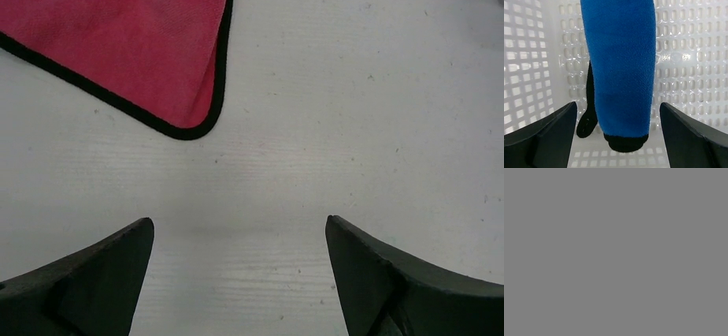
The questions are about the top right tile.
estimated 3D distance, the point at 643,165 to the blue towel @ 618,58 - 4.5 inches
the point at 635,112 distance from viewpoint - 6.7 inches
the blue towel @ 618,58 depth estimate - 6.5 inches
